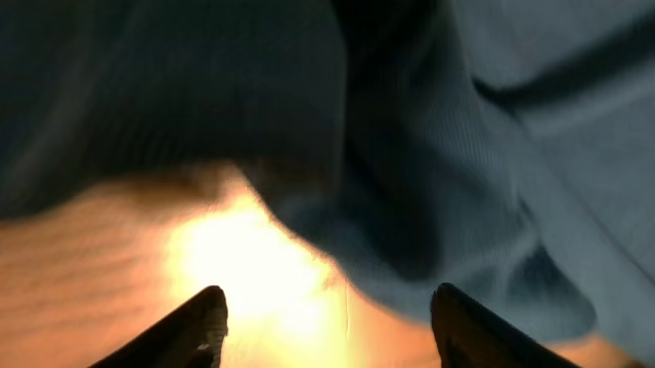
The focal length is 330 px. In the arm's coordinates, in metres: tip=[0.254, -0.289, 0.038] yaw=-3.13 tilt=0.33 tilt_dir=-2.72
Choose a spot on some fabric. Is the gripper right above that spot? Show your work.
Fabric: pixel (461, 108)
Where the gripper would land: (295, 235)
Offset right in the picture ≈ 0.066 m
Offset up in the picture ≈ 0.050 m
Picture right, in the arm's axes = (cos(yaw), sin(yaw)) = (cos(-3.13), sin(-3.13)) = (-1.000, -0.012)
Picture up, in the arm's axes = (-sin(yaw), cos(yaw)) = (0.012, -1.000)
Move = offset right × picture right + offset up × picture up = 0.066 × (-1.000, -0.012) + 0.050 × (0.012, -1.000) = (-0.065, -0.051) m
New position = tip + move = (0.254, -0.289) + (-0.065, -0.051) = (0.189, -0.340) m
Length of the move = √((-0.065)² + (-0.051)²) = 0.083 m
Lined up (within 0.02 m)? 0.083 ≥ 0.02, so no
